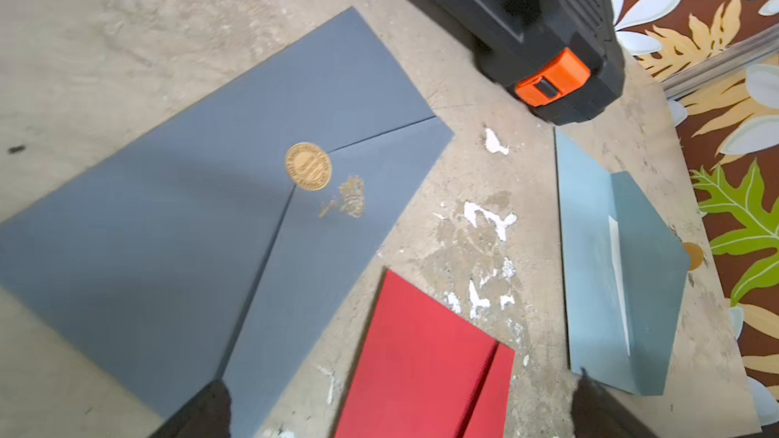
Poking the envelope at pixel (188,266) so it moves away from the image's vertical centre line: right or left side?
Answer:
right
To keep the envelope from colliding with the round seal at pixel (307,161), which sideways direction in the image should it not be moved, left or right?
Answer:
right
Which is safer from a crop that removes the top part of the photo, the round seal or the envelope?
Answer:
the envelope
